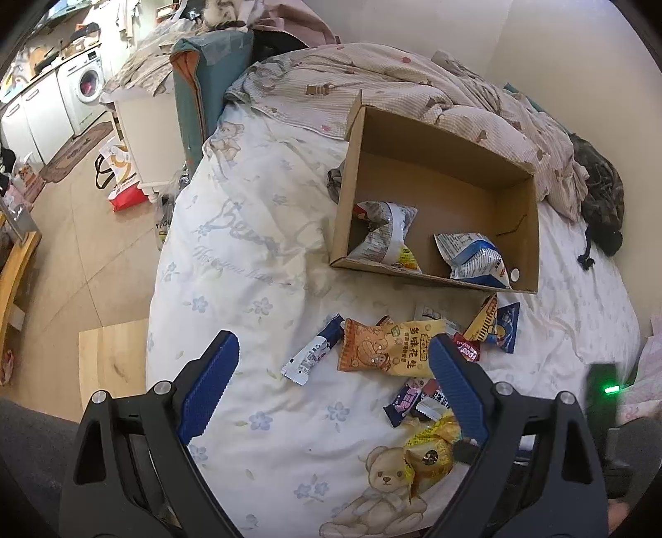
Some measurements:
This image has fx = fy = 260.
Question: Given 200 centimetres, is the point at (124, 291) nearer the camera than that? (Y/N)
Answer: Y

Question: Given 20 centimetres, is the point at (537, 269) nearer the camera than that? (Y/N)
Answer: N

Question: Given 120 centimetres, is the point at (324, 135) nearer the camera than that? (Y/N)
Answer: Y

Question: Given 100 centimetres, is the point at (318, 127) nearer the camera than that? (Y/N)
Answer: Y

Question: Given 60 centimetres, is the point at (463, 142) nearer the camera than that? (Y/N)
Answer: Y

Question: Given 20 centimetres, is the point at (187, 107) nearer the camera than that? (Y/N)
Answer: N

